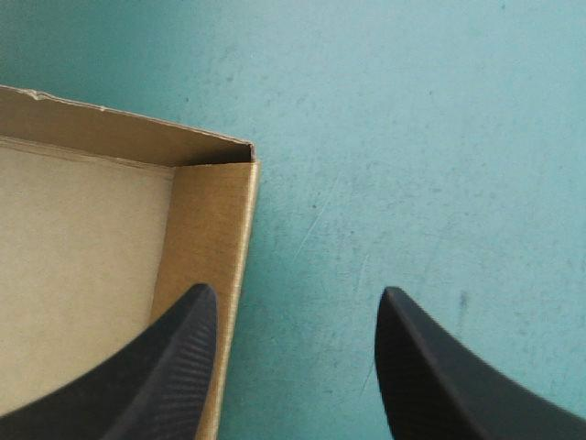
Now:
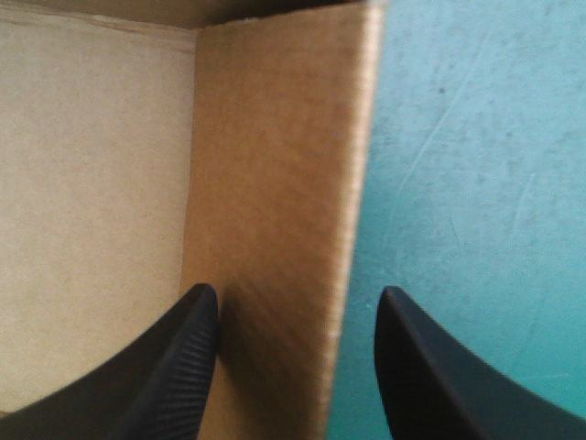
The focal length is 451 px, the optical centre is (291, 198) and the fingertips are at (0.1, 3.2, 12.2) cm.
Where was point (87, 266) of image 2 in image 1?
[85, 313]
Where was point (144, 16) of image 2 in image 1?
[146, 159]
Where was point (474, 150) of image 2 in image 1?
[333, 241]
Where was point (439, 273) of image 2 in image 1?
[316, 317]
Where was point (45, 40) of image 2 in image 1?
[83, 170]
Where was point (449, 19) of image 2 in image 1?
[317, 169]
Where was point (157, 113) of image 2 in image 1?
[147, 213]
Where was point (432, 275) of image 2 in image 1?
[312, 319]
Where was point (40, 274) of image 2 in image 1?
[51, 319]
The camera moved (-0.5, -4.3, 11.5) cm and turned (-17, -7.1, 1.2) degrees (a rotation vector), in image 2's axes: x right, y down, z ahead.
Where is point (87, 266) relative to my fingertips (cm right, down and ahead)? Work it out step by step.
Match in image 1: (85, 313)
Lens distortion: small
Corrected for the turn = (85, 313) rotated by (17, 7.1, -1.2) degrees = (155, 178)
Disparity in y = 178 − 266 = -88 px
Pixels from centre = 178 − 198 = -20 px
Depth = (focal length × move down − pixels from centre × move ahead) / disparity = (451 × (-4.3) − (-20) × 11.5) / (-88) = (-1939.3 − (-230)) / (-88) = -1709.3 / (-88) = 19.4 cm
Right of the camera = (x − centre x) × depth / focal length = (87 − 291) × 19.4 / 451 = -8.8 cm
Down from the camera = (y − centre y) × depth / focal length = (266 − 198) × 19.4 / 451 = 2.9 cm
Offset = (right, down, depth) − fingertips = (-8.8, 2.9, 19.4) − (0.1, 3.2, 12.2) = (-8.9, -0.3, 7.2) cm
Between the fingers? no
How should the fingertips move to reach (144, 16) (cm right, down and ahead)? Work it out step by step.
Match in image 1: (146, 159)
Lens distortion: small
Corrected for the turn = (146, 159) rotated by (17, 7.1, -1.2) degrees = (196, 23)
Disparity in x = 196 − 144 = 52 px
Pixels from centre = 196 − 291 = -95 px
Depth = (focal length × move right − pixels from centre × move ahead) / disparity = (451 × (-0.5) − (-95) × 11.5) / 52 = (-225.5 − (-1092.5)) / 52 = 867 / 52 = 16.7 cm
Right of the camera = (x − centre x) × depth / focal length = (144 − 291) × 16.7 / 451 = -5.4 cm
Down from the camera = (y − centre y) × depth / focal length = (16 − 198) × 16.7 / 451 = -6.7 cm
Offset = (right, down, depth) − fingertips = (-5.4, -6.7, 16.7) − (0.1, 3.2, 12.2) = (-5.5, -9.9, 4.5) cm
Between the fingers? no
